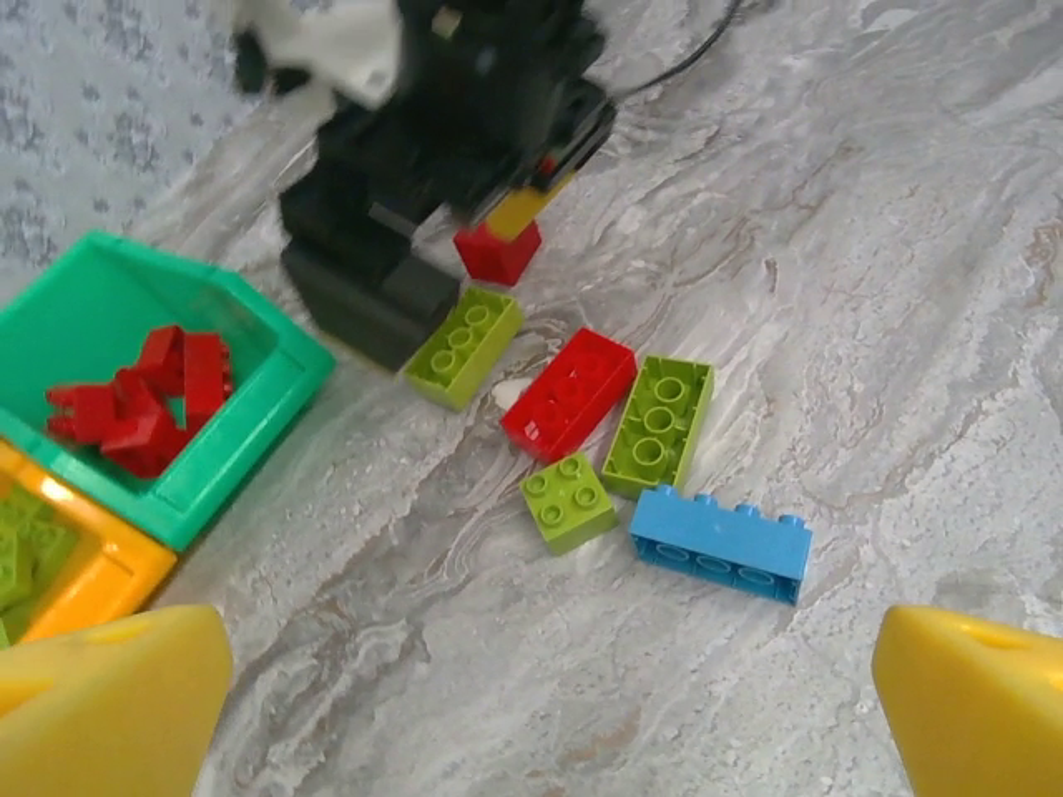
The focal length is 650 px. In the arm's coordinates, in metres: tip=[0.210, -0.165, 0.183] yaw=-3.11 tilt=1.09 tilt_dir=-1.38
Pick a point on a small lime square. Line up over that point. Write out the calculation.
Small lime square: at (568, 500)
Going straight down, the gripper lands at: (685, 771)
Error right in the image ≈ -0.035 m
Error up in the image ≈ 0.099 m
Image right, in the arm's axes = (cos(yaw), sin(yaw)) = (cos(-3.11), sin(-3.11)) = (-1.000, -0.032)
Image up, in the arm's axes = (-sin(yaw), cos(yaw)) = (0.032, -1.000)
Move = error right · image right + error up · image up = -0.035 · (-1.000, -0.032) + 0.099 · (0.032, -1.000) = (0.038, -0.098) m
Target = tip + move = (0.210, -0.165) + (0.038, -0.098) = (0.248, -0.263) m
Length of the move = √(0.038² + (-0.098)²) = 0.105 m
Lined up before the move (within 0.02 m)? 0.105 ≥ 0.02, so no
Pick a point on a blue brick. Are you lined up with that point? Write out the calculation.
Blue brick: at (721, 542)
Going straight down, the gripper lands at: (685, 771)
Error right in the image ≈ 0.025 m
Error up in the image ≈ 0.069 m
Image right, in the arm's axes = (cos(yaw), sin(yaw)) = (cos(-3.11), sin(-3.11)) = (-1.000, -0.032)
Image up, in the arm's axes = (-sin(yaw), cos(yaw)) = (0.032, -1.000)
Move = error right · image right + error up · image up = 0.025 · (-1.000, -0.032) + 0.069 · (0.032, -1.000) = (-0.023, -0.070) m
Target = tip + move = (0.210, -0.165) + (-0.023, -0.070) = (0.187, -0.235) m
Length of the move = √((-0.023)² + (-0.070)²) = 0.074 m
Lined up (within 0.02 m)? 0.074 ≥ 0.02, so no
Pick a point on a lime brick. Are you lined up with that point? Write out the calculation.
Lime brick: at (462, 344)
Going straight down, the gripper lands at: (685, 771)
Error right in the image ≈ -0.092 m
Error up in the image ≈ 0.199 m
Image right, in the arm's axes = (cos(yaw), sin(yaw)) = (cos(-3.11), sin(-3.11)) = (-1.000, -0.032)
Image up, in the arm's axes = (-sin(yaw), cos(yaw)) = (0.032, -1.000)
Move = error right · image right + error up · image up = -0.092 · (-1.000, -0.032) + 0.199 · (0.032, -1.000) = (0.098, -0.196) m
Target = tip + move = (0.210, -0.165) + (0.098, -0.196) = (0.308, -0.361) m
Length of the move = √(0.098² + (-0.196)²) = 0.219 m
Lined up (within 0.02 m)? 0.219 ≥ 0.02, so no
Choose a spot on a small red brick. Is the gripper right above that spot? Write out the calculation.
Small red brick: at (499, 249)
Going straight down, the gripper lands at: (685, 771)
Error right in the image ≈ -0.068 m
Error up in the image ≈ 0.249 m
Image right, in the arm's axes = (cos(yaw), sin(yaw)) = (cos(-3.11), sin(-3.11)) = (-1.000, -0.032)
Image up, in the arm's axes = (-sin(yaw), cos(yaw)) = (0.032, -1.000)
Move = error right · image right + error up · image up = -0.068 · (-1.000, -0.032) + 0.249 · (0.032, -1.000) = (0.076, -0.247) m
Target = tip + move = (0.210, -0.165) + (0.076, -0.247) = (0.286, -0.412) m
Length of the move = √(0.076² + (-0.247)²) = 0.258 m
Lined up (within 0.02 m)? 0.258 ≥ 0.02, so no
